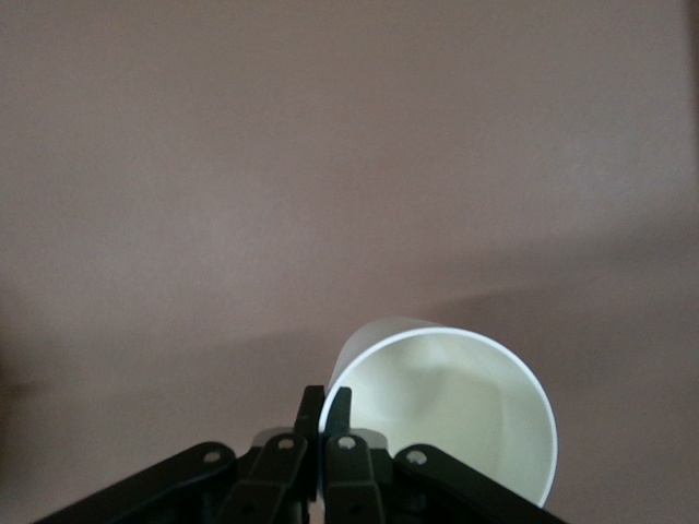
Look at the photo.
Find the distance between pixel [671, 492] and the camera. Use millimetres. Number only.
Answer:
320
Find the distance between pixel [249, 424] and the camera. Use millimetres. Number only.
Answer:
337
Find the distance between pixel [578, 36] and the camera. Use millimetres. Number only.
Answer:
315
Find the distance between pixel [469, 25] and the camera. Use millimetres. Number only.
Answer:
318
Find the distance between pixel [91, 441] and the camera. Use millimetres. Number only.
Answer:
345
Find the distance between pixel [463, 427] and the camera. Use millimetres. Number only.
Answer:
190
